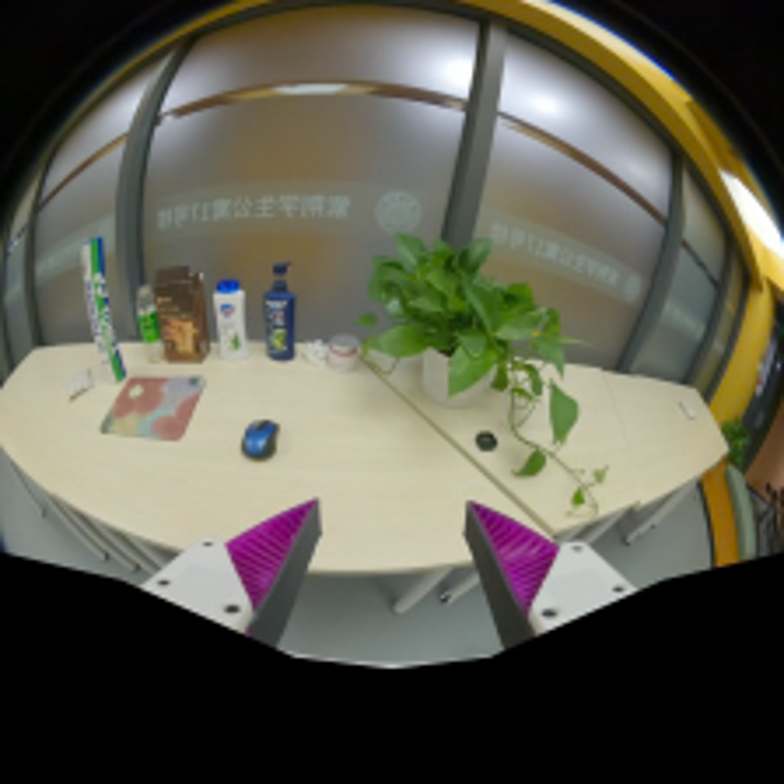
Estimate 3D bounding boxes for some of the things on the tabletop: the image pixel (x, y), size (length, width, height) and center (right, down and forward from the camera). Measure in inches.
1. blue computer mouse: [260, 439], [3.0, 2.2, 1.5], [-9.0, 3.3, 19.7] in

